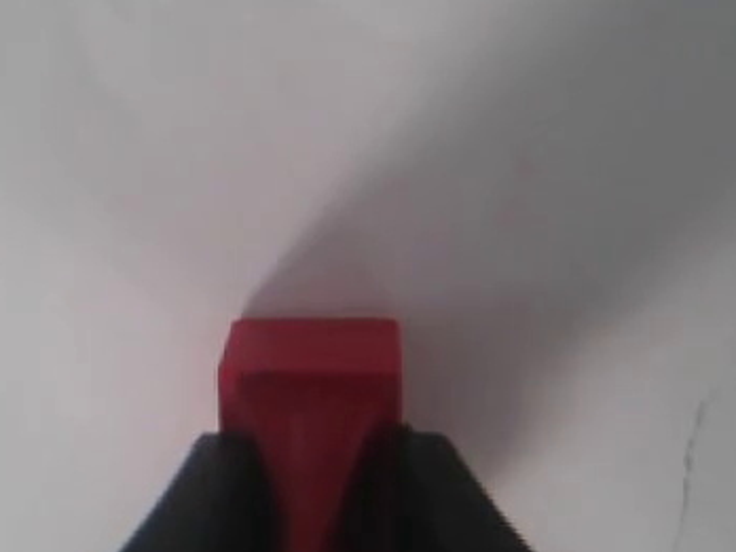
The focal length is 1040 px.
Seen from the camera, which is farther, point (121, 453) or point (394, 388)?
point (121, 453)

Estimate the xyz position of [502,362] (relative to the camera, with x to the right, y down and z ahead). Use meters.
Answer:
(0.017, 0.011, 0.136)

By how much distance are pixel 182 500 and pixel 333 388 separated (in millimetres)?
22

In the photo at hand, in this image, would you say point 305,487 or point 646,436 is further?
point 646,436

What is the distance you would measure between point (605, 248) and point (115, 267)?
0.062 meters

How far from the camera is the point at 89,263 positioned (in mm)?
132

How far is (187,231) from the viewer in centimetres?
13.1

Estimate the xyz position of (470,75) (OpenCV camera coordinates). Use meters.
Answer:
(0.012, -0.024, 0.124)

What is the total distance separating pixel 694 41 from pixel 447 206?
34mm

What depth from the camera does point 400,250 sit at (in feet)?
0.429

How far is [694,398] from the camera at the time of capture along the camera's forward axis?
137mm

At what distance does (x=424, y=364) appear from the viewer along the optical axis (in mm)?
136

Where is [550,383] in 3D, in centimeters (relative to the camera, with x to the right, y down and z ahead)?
(2.3, 1.4, 13.6)

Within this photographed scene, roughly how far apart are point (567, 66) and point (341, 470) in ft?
0.178

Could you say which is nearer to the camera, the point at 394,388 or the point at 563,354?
the point at 394,388

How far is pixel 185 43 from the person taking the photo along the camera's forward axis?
123mm

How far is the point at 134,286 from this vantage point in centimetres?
13.3

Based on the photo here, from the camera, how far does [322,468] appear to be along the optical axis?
106 millimetres

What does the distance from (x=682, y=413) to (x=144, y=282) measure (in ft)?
0.233

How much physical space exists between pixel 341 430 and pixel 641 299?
0.045 metres

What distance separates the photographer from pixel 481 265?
131mm
